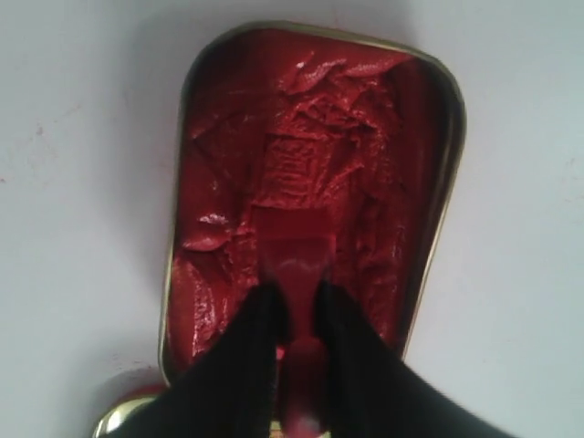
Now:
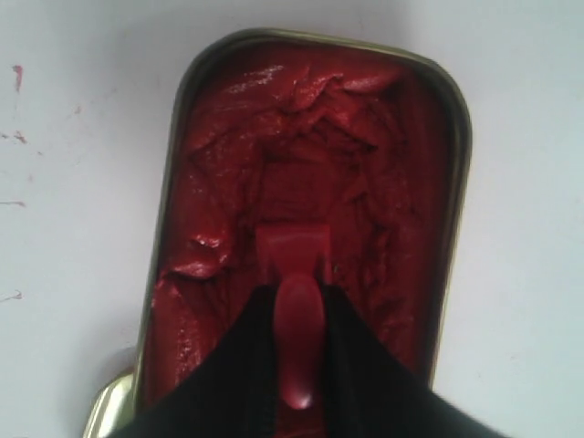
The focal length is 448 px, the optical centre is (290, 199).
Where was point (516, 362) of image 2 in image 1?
[528, 343]
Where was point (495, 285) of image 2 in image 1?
[504, 267]
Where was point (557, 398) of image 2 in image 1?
[569, 373]
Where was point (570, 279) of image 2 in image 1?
[577, 255]
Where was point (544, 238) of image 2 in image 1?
[550, 216]
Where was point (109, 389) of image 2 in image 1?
[105, 418]
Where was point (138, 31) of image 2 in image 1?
[106, 26]
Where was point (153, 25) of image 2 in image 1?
[123, 18]
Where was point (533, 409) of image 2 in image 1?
[545, 387]
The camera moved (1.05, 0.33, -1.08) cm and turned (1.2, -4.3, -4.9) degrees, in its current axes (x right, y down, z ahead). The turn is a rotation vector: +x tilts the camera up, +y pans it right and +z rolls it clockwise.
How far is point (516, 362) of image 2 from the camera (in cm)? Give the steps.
Match in image 1: (528, 343)
Lens distortion: small
With the camera's turn undone = (528, 343) rotated by (-1.2, 4.3, 4.9) degrees = (560, 382)
Shift in x = 560 - 516 = 44 px
Pixels from centre = 560 - 290 = 270 px
Depth = (focal length * move right - pixels from centre * move ahead) / shift = (448 * 1.05 - 270 * (-1.08)) / 44 = (470.4 - (-291.6)) / 44 = 762 / 44 = 17.3 cm
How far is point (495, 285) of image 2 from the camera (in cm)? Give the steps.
Match in image 1: (504, 267)
Lens distortion: small
With the camera's turn undone = (504, 267) rotated by (-1.2, 4.3, 4.9) degrees = (540, 300)
Shift in x = 540 - 495 = 45 px
Pixels from centre = 540 - 290 = 250 px
Depth = (focal length * move right - pixels from centre * move ahead) / shift = (448 * 1.05 - 250 * (-1.08)) / 45 = (470.4 - (-270)) / 45 = 740.4 / 45 = 16.5 cm
